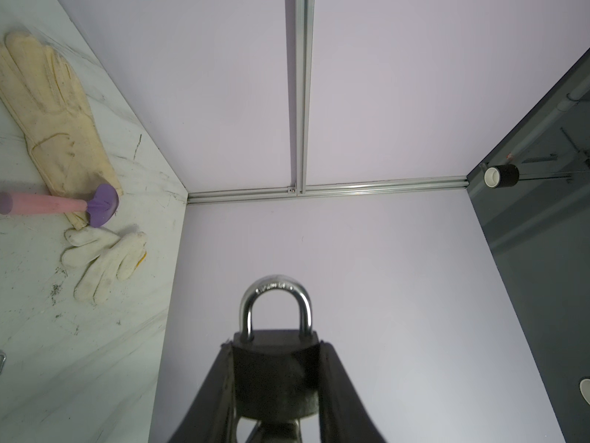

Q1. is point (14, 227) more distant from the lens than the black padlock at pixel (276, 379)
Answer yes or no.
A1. Yes

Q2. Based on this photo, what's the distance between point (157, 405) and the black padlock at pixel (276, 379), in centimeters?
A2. 75.4

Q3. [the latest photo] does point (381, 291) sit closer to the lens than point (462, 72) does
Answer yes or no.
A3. No

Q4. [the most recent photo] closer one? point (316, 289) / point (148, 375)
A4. point (148, 375)

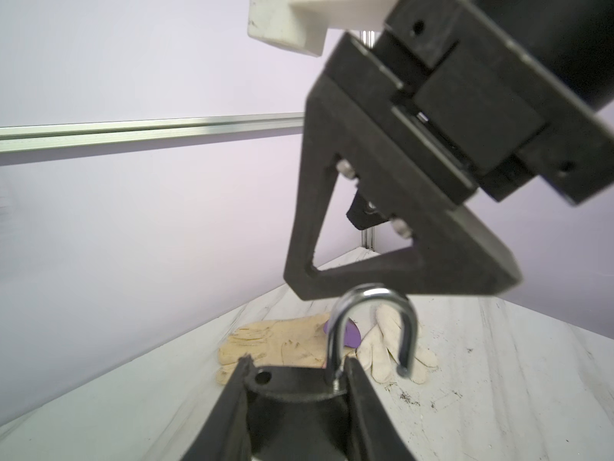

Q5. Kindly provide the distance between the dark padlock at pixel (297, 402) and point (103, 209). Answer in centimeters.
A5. 50.7

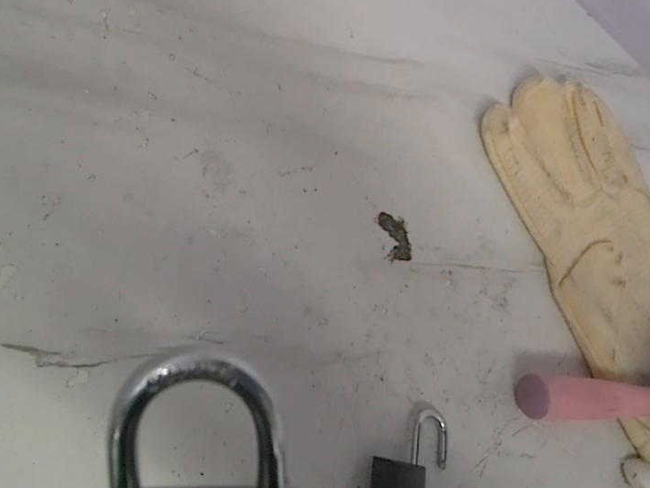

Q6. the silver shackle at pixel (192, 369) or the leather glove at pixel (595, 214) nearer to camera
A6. silver shackle

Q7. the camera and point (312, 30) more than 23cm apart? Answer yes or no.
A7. Yes

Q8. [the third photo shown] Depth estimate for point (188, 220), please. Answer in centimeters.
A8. 31.6

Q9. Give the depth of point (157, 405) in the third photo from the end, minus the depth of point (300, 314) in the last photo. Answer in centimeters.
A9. 28.6

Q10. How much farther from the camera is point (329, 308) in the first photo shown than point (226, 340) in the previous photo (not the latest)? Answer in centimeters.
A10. 23.0

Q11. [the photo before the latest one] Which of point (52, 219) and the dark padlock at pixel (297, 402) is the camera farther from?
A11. point (52, 219)

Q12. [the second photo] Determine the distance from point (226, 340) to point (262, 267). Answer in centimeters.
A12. 20.1

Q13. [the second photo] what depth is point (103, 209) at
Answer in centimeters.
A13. 43.5

